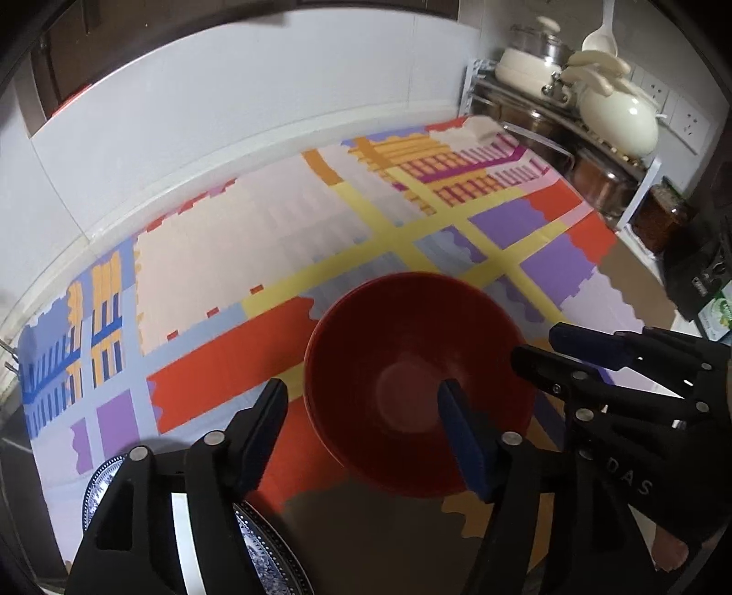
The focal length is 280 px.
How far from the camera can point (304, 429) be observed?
0.632ft

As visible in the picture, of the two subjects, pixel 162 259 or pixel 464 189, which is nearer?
pixel 162 259

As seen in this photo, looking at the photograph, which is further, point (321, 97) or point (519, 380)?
point (321, 97)

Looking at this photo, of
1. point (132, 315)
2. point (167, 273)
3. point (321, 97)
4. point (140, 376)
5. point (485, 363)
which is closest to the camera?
point (485, 363)

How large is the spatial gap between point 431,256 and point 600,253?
0.919ft

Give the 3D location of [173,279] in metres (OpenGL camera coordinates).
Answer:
(-0.214, 0.036, -0.265)

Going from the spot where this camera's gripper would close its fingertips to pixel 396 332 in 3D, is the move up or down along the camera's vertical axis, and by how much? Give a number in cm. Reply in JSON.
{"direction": "up", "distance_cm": 2.1}

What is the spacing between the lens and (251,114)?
299 millimetres

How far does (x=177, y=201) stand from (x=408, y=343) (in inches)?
14.42

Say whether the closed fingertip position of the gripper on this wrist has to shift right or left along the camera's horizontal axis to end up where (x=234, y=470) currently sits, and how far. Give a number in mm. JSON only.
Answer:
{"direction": "left", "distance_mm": 36}

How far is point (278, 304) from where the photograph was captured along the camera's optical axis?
9.82 inches

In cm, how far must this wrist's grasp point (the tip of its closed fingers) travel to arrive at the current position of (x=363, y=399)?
4.5

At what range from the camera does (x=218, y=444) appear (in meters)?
0.070

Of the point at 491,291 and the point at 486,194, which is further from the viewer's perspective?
the point at 486,194

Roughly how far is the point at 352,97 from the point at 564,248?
1.282 ft

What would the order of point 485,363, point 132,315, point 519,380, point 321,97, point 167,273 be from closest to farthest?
point 519,380
point 485,363
point 132,315
point 167,273
point 321,97

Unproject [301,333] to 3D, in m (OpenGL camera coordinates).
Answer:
(-0.052, -0.019, -0.234)

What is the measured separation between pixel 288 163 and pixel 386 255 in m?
0.225

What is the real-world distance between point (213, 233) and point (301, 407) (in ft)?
0.768

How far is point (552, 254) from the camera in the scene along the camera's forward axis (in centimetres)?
28.8

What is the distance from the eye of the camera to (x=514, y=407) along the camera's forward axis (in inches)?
5.45

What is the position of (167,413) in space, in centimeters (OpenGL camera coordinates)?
(-17.1, -9.0, -19.1)

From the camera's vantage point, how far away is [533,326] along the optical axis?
23.7 cm

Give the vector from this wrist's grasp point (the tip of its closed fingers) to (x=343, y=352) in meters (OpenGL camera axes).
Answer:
(-0.011, 0.011, -0.031)

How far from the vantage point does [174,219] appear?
0.308 m

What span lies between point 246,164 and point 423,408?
1.255 ft

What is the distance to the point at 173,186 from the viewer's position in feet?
0.984
